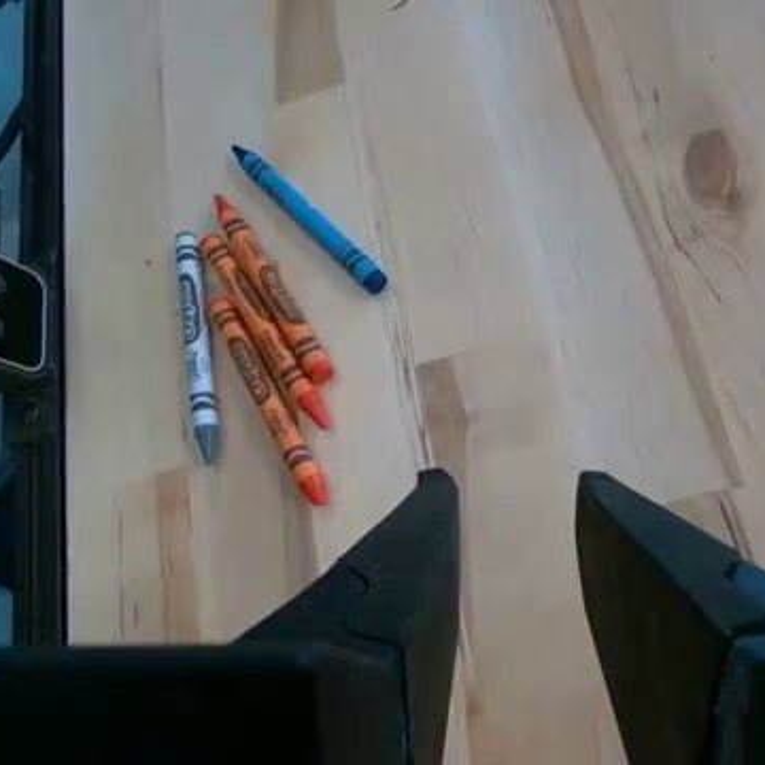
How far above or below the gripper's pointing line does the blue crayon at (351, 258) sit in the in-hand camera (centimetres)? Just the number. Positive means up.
1
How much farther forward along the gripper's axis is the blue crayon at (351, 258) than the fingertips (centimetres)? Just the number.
15
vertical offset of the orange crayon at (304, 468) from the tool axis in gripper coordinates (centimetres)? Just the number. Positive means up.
-5
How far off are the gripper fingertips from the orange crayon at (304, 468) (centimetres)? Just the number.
13
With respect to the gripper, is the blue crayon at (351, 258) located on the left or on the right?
left
